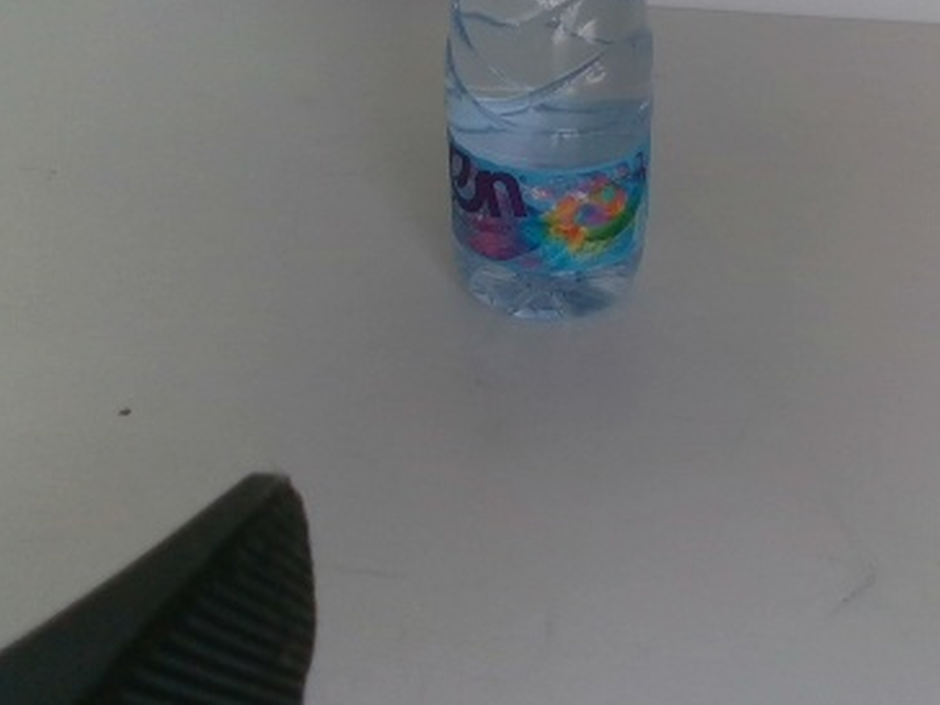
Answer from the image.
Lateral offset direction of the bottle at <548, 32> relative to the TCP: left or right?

left

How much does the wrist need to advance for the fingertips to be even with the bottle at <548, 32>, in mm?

235 mm

